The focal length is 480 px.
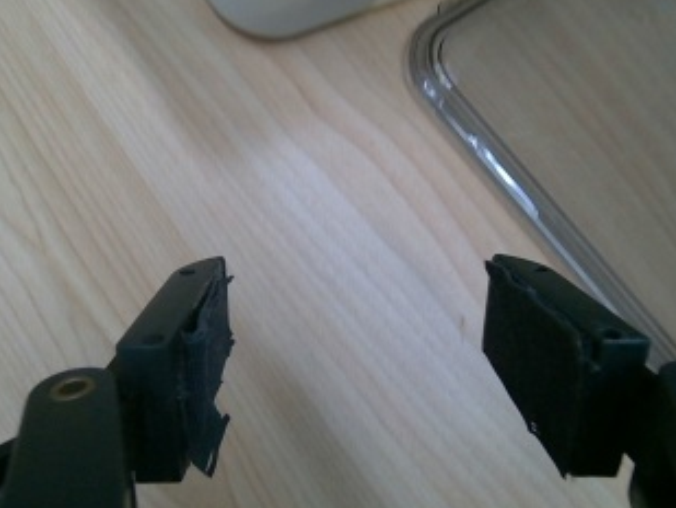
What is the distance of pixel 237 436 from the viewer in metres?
0.145

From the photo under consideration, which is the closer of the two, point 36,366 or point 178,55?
point 36,366

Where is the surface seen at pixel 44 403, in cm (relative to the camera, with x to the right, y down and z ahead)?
(-3.8, 1.9, 6.0)

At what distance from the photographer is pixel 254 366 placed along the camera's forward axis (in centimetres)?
15.2

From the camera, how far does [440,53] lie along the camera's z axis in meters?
0.208

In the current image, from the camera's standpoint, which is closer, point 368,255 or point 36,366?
point 36,366

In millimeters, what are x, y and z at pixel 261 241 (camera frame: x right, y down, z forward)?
(-27, -4, 165)

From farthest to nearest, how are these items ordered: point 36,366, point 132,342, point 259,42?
point 259,42 > point 36,366 > point 132,342

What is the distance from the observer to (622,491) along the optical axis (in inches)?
7.01

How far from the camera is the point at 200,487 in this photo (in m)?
0.138

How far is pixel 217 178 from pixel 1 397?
0.093 meters

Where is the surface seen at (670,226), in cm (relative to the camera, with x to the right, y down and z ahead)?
(15.2, -1.2, 22.2)

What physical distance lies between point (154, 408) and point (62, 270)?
99 mm

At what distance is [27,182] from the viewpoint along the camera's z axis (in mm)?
148

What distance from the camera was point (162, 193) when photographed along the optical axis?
0.523ft

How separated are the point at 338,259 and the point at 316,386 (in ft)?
0.147

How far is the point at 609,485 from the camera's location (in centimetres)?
17.7

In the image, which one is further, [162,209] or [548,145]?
[548,145]

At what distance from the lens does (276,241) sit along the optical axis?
16.6cm

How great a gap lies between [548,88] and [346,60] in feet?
0.321

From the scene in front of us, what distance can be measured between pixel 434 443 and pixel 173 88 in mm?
156

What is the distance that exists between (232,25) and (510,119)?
124 mm

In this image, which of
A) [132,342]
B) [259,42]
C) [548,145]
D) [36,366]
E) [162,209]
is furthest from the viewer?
[548,145]
